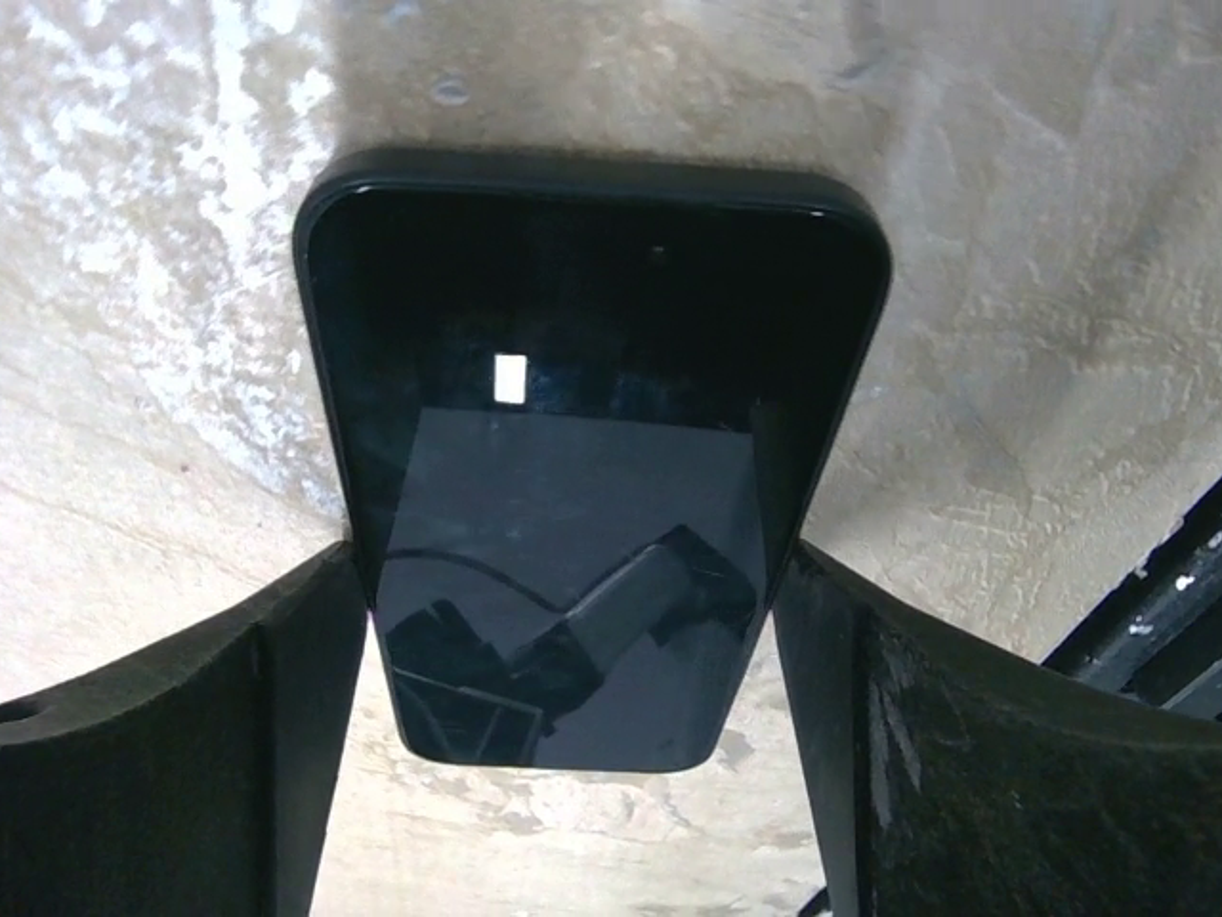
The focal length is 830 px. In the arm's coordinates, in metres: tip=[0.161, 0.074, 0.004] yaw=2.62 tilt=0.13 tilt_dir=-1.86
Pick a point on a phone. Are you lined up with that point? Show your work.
Phone: at (589, 319)
Going straight down, the gripper lands at: (569, 556)
Offset right in the image ≈ 0.003 m
Offset up in the image ≈ 0.055 m
Image right, in the arm's axes = (cos(yaw), sin(yaw)) = (cos(2.62), sin(2.62)) = (-0.867, 0.498)
Image up, in the arm's axes = (-sin(yaw), cos(yaw)) = (-0.498, -0.867)
Move = offset right * image right + offset up * image up = 0.003 * (-0.867, 0.498) + 0.055 * (-0.498, -0.867) = (-0.030, -0.046) m
Goal = tip + move = (0.161, 0.074) + (-0.030, -0.046) = (0.131, 0.028) m
Distance to move = sqrt((-0.030)^2 + (-0.046)^2) = 0.055 m
Lined up (within 0.02 m)? 0.055 >= 0.02, so no
